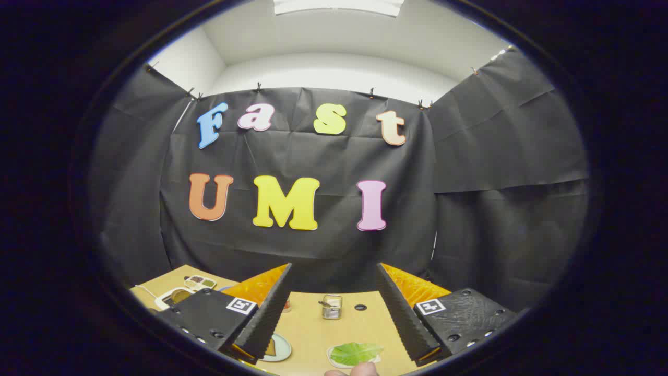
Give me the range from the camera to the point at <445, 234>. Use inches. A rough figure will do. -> roughly 32 in
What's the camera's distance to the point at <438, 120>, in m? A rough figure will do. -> roughly 0.90 m
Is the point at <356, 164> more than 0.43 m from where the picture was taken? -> yes
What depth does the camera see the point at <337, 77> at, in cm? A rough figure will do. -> roughly 99 cm
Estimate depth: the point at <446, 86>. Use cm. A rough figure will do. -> roughly 107 cm
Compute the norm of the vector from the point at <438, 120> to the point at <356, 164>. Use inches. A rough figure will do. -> roughly 28 in
